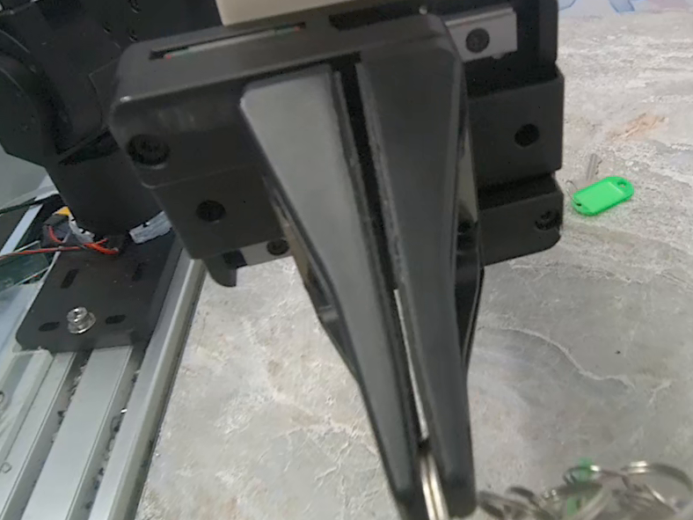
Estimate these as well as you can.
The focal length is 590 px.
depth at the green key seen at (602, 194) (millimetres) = 367
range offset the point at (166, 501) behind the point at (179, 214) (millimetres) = 127
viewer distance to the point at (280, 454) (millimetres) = 290
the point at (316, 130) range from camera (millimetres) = 117
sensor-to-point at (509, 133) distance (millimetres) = 153
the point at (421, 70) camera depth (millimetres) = 118
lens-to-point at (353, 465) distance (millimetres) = 277
